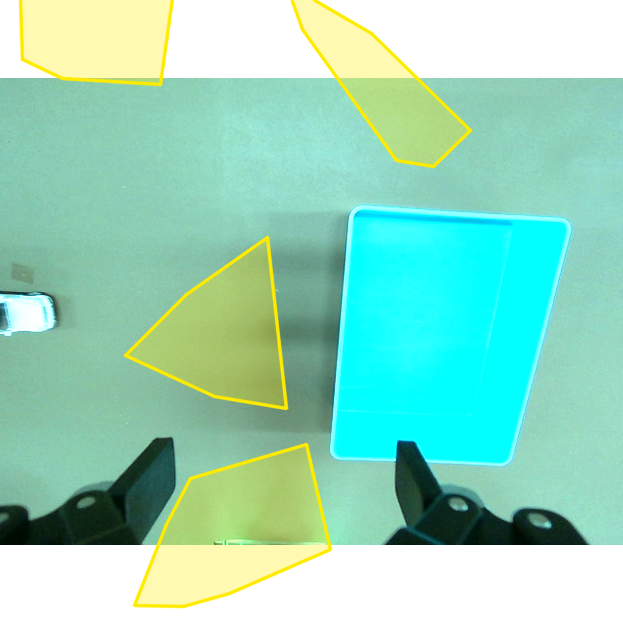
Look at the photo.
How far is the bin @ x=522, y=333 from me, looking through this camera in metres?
0.473 m.

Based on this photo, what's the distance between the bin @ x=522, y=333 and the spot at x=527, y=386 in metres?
0.067 m.

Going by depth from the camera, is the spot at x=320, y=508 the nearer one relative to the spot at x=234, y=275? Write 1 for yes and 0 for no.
0

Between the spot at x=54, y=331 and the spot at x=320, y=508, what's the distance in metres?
0.505 m.

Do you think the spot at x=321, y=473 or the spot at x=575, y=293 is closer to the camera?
The spot at x=575, y=293.

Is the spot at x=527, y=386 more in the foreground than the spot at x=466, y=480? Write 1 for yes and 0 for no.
1

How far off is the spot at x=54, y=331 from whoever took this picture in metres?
0.543 m.

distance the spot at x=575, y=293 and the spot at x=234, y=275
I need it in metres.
0.481 m.

